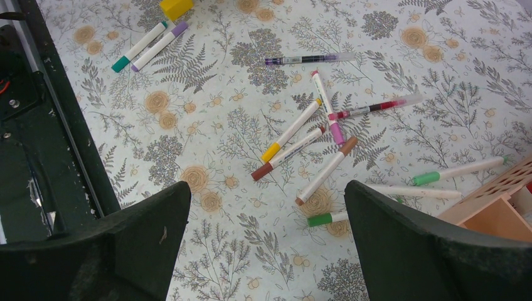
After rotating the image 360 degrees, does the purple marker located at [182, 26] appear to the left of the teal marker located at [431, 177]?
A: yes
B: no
A

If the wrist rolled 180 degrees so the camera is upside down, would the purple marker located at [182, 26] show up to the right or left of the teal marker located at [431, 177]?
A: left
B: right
B

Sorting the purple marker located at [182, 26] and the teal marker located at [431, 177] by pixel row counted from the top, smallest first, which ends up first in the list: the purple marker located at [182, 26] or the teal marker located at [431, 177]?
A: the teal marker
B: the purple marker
B

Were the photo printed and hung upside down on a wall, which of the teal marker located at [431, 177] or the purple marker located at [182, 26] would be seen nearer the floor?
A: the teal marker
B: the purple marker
B

